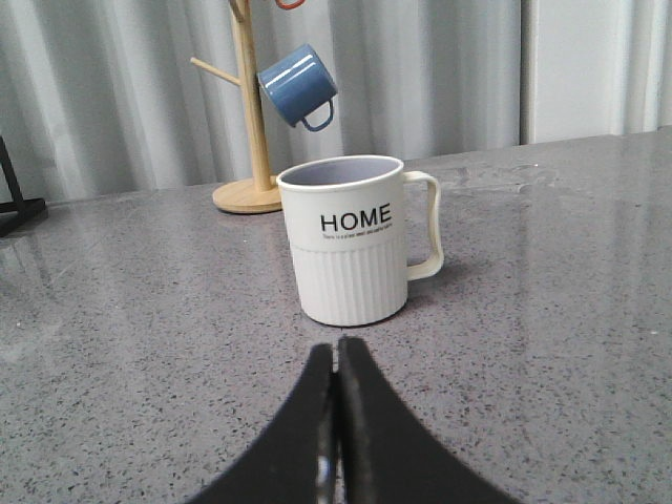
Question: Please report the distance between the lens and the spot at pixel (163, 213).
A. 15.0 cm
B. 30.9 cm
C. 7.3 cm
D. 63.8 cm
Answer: D

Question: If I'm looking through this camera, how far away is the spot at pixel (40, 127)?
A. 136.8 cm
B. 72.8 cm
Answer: B

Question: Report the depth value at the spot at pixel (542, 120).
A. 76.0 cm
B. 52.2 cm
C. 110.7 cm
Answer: A

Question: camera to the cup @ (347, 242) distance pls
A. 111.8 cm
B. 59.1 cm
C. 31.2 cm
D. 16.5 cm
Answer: C

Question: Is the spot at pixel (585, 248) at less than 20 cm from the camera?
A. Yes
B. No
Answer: B

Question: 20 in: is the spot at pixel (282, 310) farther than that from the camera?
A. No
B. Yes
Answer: A

